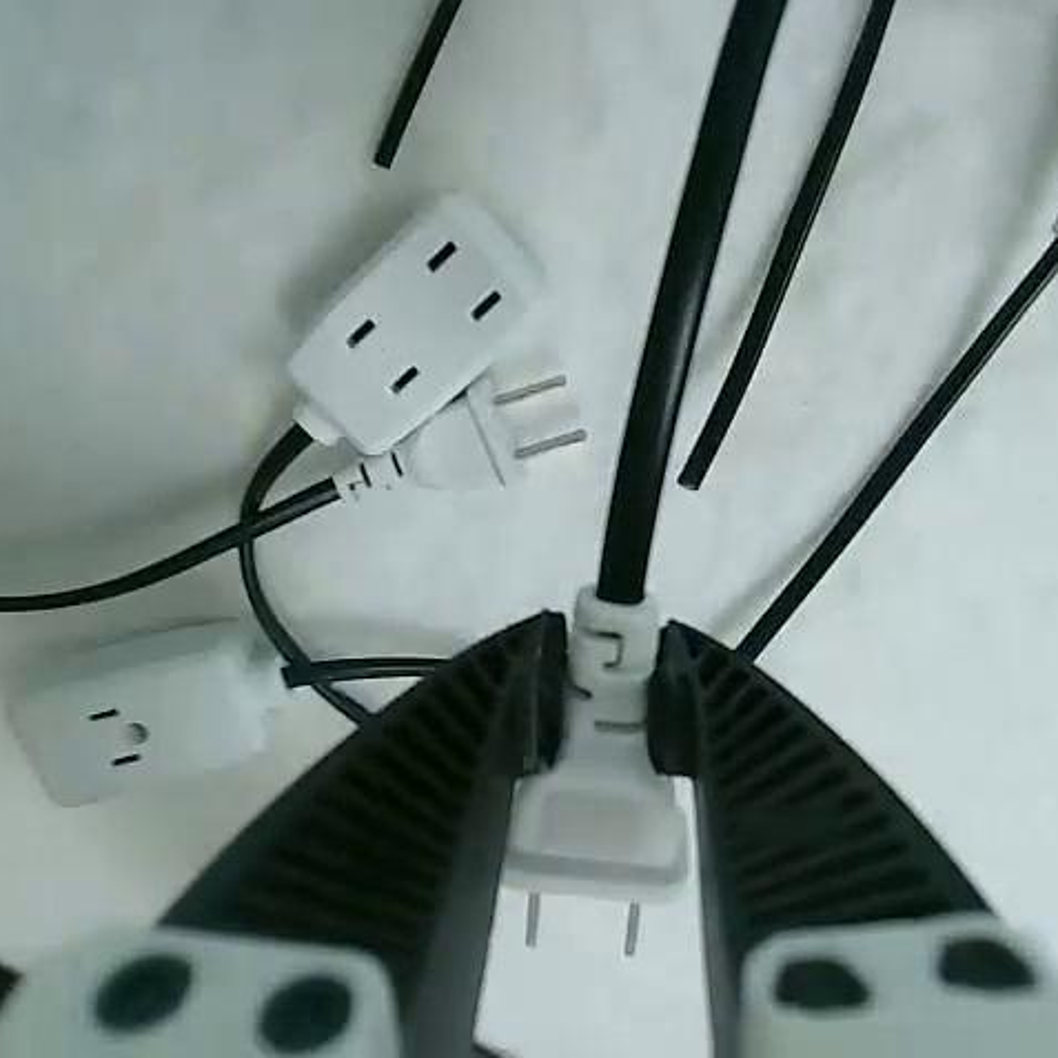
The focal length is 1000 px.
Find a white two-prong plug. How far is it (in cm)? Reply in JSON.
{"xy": [586, 826], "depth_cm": 12.9}
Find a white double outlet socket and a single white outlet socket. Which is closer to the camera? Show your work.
White double outlet socket: at (411, 327), depth ~ 18.7 cm
Single white outlet socket: at (123, 737), depth ~ 21.5 cm
Compare the depths: 18.7 < 21.5
Answer: white double outlet socket
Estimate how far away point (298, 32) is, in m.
0.188
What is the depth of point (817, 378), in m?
0.214
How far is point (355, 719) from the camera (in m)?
0.233
